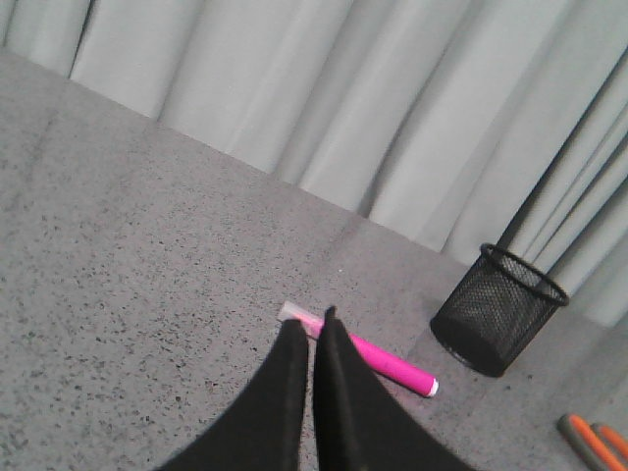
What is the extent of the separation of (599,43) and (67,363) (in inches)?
28.39

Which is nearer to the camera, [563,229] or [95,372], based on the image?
[95,372]

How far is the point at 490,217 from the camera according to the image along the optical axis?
0.757 meters

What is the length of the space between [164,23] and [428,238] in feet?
1.493

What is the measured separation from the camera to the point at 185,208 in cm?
43.9

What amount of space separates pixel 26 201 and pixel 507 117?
575 millimetres

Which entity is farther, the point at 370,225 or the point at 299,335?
the point at 370,225

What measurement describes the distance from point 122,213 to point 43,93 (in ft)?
0.695

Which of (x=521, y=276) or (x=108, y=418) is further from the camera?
(x=521, y=276)

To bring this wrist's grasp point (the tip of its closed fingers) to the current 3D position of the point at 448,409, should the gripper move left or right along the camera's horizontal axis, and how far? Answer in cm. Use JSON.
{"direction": "right", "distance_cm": 10.3}

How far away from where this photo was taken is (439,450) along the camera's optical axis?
0.065 meters

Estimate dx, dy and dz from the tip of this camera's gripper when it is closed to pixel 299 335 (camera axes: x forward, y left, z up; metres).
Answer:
(-0.016, 0.003, 0.008)

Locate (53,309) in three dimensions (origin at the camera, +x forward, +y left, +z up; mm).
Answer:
(263, 141, -50)

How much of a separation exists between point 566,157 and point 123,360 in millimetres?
680

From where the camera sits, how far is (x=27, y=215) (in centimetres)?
31.9

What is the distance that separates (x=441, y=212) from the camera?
0.702 m

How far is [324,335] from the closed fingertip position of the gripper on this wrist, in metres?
0.016

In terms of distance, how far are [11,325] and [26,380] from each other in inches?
1.37

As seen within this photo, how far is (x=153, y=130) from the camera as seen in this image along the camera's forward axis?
564 mm

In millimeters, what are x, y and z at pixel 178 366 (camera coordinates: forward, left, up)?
(272, 76, -84)

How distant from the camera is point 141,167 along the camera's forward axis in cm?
46.6

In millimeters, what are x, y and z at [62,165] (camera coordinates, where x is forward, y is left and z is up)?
(395, 204, 41)

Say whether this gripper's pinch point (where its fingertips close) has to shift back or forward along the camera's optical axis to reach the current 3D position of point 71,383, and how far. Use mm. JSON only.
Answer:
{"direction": "forward", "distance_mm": 114}

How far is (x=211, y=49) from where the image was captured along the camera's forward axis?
597 millimetres

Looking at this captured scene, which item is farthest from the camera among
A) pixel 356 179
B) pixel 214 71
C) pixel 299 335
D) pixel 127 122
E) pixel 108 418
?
pixel 356 179

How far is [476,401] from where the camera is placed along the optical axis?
40.1 centimetres

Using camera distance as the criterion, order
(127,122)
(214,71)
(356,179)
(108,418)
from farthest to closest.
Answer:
1. (356,179)
2. (214,71)
3. (127,122)
4. (108,418)
